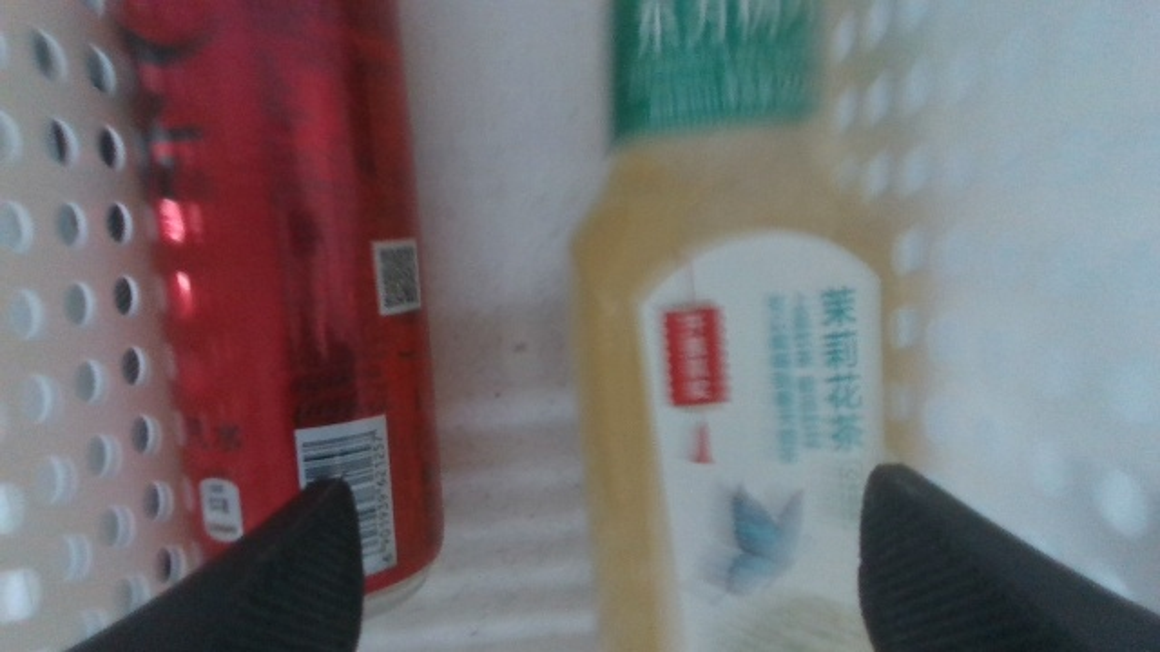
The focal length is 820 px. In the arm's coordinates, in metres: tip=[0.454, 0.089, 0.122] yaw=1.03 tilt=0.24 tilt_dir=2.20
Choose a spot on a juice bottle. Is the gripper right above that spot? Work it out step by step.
Juice bottle: at (731, 254)
Where the gripper would land: (560, 391)
Offset right in the image: about 0.033 m
Offset up in the image: about 0.038 m
Image right, in the arm's axes = (cos(yaw), sin(yaw)) = (cos(1.03), sin(1.03)) = (0.515, 0.857)
Image up, in the arm's axes = (-sin(yaw), cos(yaw)) = (-0.857, 0.515)
Move = offset right * image right + offset up * image up = 0.033 * (0.515, 0.857) + 0.038 * (-0.857, 0.515) = (-0.016, 0.048) m
Target = tip + move = (0.454, 0.089) + (-0.016, 0.048) = (0.438, 0.137) m
Distance to move = sqrt((-0.016)^2 + 0.048^2) = 0.051 m
Lined up (within 0.02 m)? 0.051 >= 0.02, so no
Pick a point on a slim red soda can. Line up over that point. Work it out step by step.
Slim red soda can: at (272, 96)
Where the gripper would land: (560, 391)
Offset right in the image: about -0.059 m
Offset up in the image: about 0.072 m
Image right, in the arm's axes = (cos(yaw), sin(yaw)) = (cos(1.03), sin(1.03)) = (0.515, 0.857)
Image up, in the arm's axes = (-sin(yaw), cos(yaw)) = (-0.857, 0.515)
Move = offset right * image right + offset up * image up = -0.059 * (0.515, 0.857) + 0.072 * (-0.857, 0.515) = (-0.092, -0.013) m
Target = tip + move = (0.454, 0.089) + (-0.092, -0.013) = (0.362, 0.076) m
Distance to move = sqrt((-0.092)^2 + (-0.013)^2) = 0.093 m
Lined up to begin with (within 0.02 m)? 0.093 >= 0.02, so no
